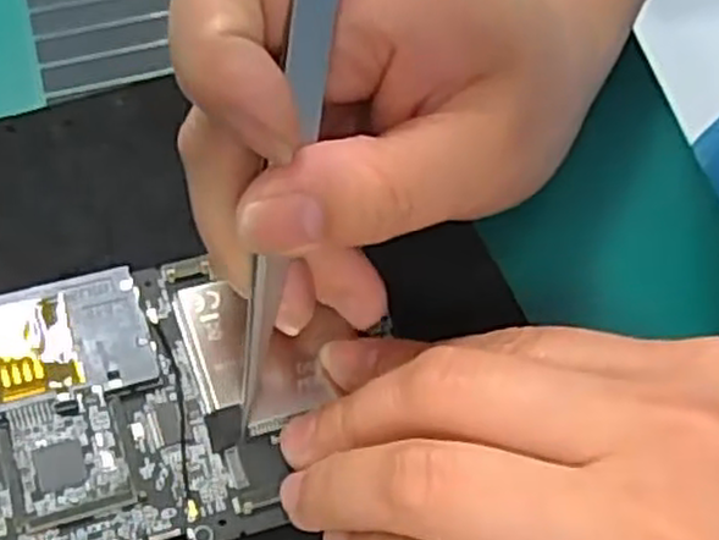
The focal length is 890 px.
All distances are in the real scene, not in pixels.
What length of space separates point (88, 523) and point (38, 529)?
11mm

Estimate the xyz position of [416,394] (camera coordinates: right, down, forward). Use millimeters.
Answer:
(10, 24, 175)

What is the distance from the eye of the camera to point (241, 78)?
0.533 ft

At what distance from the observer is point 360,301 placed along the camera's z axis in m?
0.214

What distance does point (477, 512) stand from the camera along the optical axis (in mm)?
157

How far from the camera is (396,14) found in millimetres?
179

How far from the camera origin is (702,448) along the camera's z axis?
155mm

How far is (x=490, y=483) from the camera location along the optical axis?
6.19 inches

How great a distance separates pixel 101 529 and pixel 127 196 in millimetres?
97

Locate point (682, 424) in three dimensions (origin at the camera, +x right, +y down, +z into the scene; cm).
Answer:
(5.4, 2.7, 15.8)

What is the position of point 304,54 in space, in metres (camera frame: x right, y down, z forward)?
(-0.012, -0.041, 0.176)

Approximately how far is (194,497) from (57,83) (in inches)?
5.87

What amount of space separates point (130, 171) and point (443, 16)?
4.23 inches

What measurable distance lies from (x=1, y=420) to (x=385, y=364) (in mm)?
91

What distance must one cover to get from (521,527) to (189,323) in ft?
0.331

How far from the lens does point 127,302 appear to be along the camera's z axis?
0.713 feet

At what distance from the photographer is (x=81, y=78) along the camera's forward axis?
282 mm

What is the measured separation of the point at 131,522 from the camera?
193 millimetres
